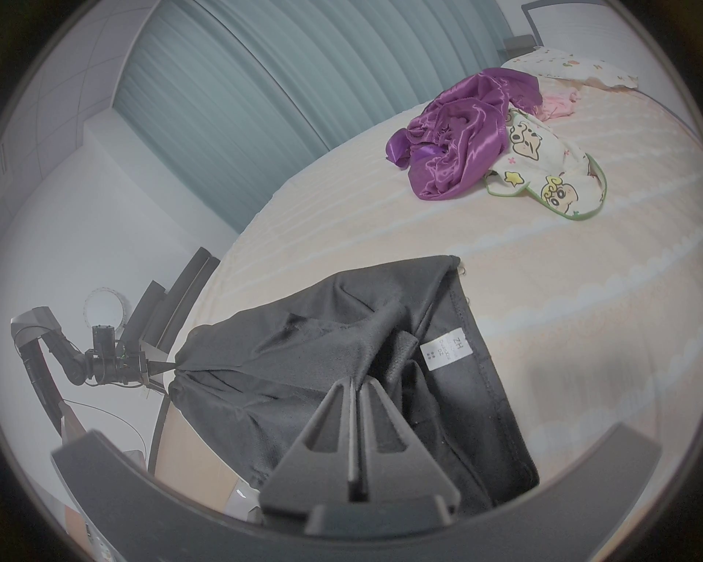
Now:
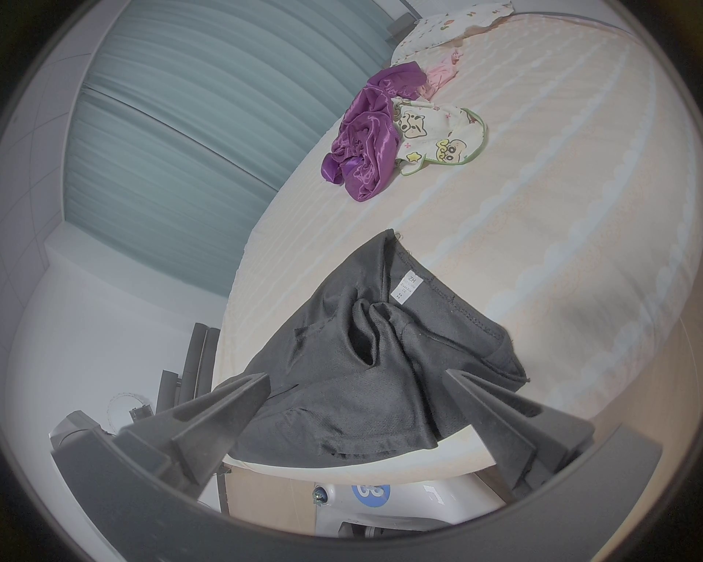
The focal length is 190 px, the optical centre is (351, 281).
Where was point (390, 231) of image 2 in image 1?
[456, 259]
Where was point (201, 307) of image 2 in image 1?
[211, 235]
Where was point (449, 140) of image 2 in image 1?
[562, 180]
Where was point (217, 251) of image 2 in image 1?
[248, 187]
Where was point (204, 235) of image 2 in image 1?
[241, 166]
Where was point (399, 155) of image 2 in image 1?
[496, 166]
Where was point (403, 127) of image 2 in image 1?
[514, 137]
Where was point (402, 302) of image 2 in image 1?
[431, 367]
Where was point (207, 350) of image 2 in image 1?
[202, 276]
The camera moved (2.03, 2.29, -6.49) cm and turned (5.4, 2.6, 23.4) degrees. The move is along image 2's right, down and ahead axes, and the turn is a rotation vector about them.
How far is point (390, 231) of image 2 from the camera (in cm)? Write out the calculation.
Same point in image 1: (456, 259)
Lens distortion: too large to triangulate
Depth ≈ 21.4 cm
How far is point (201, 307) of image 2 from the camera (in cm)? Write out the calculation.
Same point in image 1: (211, 235)
Lens distortion: too large to triangulate
Depth ≈ 192.7 cm
